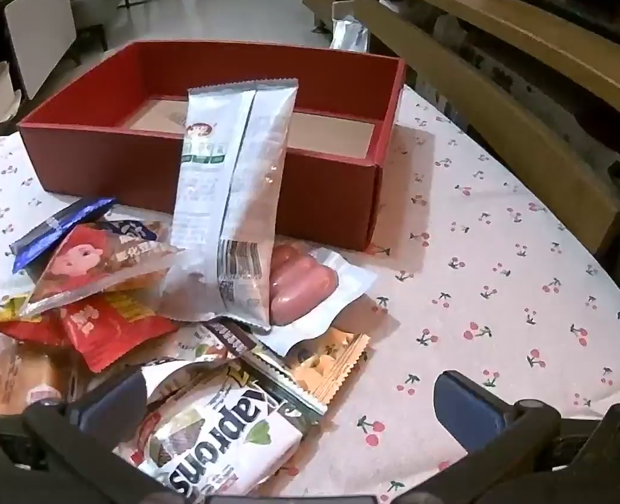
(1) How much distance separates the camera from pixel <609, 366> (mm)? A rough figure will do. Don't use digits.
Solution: Two hundred thirty-eight millimetres.
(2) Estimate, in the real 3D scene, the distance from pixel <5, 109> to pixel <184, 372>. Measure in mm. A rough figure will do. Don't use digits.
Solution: Nine hundred eighty-one millimetres.
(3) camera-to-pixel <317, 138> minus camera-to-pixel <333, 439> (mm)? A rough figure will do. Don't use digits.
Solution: One hundred ninety-four millimetres.
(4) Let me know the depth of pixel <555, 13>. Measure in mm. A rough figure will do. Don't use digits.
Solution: Four hundred sixty-eight millimetres.
